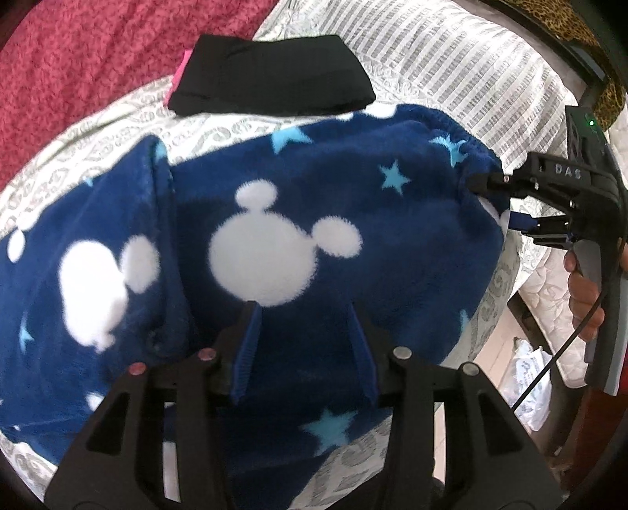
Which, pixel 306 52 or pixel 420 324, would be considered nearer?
pixel 420 324

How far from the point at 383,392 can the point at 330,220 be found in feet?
0.371

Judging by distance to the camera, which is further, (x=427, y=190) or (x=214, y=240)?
(x=427, y=190)

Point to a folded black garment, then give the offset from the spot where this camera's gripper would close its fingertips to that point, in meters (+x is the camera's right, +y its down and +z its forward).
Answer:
(271, 75), offset (-0.049, -0.294, 0.148)

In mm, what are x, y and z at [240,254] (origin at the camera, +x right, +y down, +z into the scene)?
(-38, 1, 138)

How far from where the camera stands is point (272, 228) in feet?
0.488

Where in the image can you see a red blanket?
[79,59]

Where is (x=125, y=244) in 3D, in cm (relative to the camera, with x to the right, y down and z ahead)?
(-9.6, -0.4, 10.2)

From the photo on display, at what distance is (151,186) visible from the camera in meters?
0.115

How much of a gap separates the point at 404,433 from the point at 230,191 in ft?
0.531

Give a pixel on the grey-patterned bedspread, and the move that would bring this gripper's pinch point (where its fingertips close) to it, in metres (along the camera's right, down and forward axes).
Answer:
(118, 118), offset (-0.289, -0.244, 0.113)

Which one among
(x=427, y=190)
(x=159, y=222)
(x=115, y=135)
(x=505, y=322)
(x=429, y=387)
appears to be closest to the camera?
(x=429, y=387)

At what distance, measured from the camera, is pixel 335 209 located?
0.160m

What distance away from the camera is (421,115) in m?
0.212

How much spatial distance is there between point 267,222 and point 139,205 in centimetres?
8.0

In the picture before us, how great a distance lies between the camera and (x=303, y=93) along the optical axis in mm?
277

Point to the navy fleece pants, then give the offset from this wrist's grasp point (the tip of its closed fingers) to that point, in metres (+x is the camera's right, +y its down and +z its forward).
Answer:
(298, 220), offset (-0.004, -0.056, 0.023)

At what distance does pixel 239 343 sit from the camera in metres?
0.084

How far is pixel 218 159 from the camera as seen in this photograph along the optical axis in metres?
0.169

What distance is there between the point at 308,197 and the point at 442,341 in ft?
0.409

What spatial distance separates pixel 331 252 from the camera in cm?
14.6
